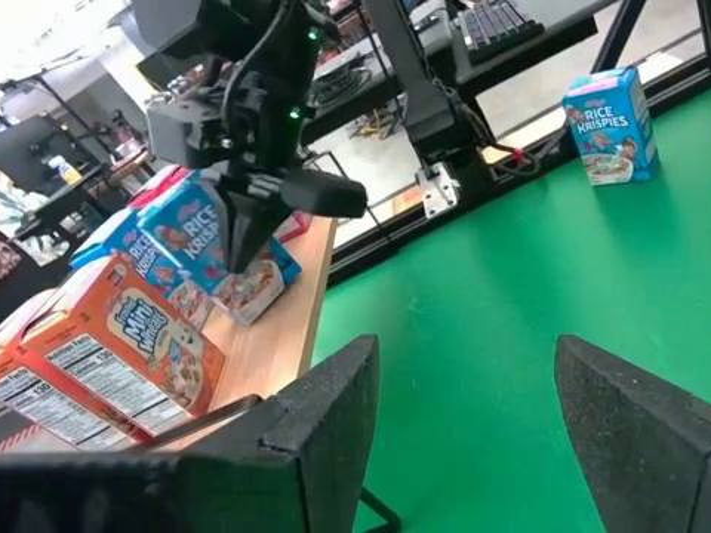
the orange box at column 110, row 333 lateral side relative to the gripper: left
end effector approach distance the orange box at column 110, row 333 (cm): 18.3
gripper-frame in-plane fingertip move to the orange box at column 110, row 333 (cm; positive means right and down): (-21.8, 9.0)
